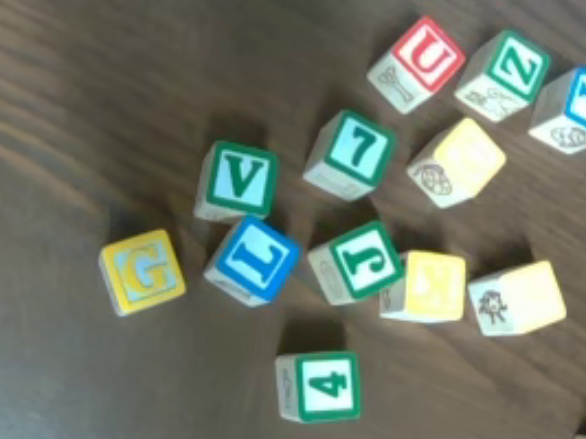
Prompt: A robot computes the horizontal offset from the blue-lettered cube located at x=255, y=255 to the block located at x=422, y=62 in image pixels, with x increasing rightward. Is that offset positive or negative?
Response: positive

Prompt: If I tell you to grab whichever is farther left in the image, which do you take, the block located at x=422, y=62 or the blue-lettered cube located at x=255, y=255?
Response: the blue-lettered cube

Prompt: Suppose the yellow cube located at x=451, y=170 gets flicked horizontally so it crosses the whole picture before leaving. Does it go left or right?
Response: left

